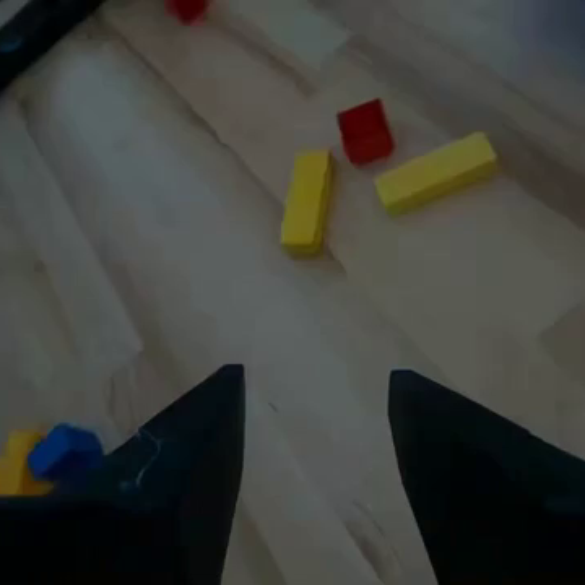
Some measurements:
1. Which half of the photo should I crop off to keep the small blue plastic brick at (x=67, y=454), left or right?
right
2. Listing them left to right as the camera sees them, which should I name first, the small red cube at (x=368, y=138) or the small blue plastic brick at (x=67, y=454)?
the small blue plastic brick
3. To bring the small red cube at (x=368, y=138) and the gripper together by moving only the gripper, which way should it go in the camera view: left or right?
right
